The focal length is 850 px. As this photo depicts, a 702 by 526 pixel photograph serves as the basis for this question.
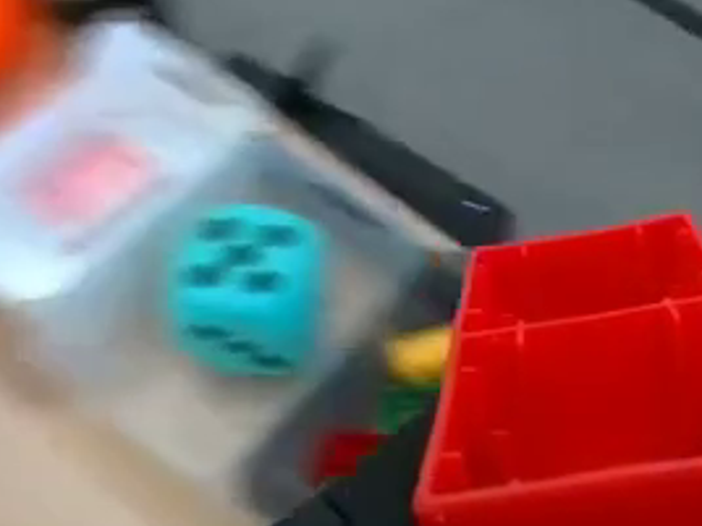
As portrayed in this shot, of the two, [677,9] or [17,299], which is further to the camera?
[677,9]

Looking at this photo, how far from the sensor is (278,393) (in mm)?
563

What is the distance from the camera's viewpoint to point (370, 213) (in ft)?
1.84

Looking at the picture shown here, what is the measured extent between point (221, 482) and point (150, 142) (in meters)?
0.26

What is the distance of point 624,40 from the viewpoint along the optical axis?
196.0cm

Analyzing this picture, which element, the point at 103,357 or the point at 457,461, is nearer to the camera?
the point at 457,461

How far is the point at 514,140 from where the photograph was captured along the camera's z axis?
1801mm

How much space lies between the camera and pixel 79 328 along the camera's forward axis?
54.8 centimetres

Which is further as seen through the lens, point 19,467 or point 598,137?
point 598,137

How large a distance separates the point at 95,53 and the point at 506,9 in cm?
155.4

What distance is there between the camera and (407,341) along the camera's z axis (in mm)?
546

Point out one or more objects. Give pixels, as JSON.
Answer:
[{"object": "red brick", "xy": [629, 448]}]

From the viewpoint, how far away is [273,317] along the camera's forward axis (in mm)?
507

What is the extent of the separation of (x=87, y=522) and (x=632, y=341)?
1.602 feet

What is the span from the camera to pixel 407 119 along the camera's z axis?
72.23 inches

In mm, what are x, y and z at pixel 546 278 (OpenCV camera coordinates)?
(29, 2, 124)

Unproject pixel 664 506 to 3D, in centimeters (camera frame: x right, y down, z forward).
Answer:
(2.5, 2.0, 6.5)

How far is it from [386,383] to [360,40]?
152.1cm
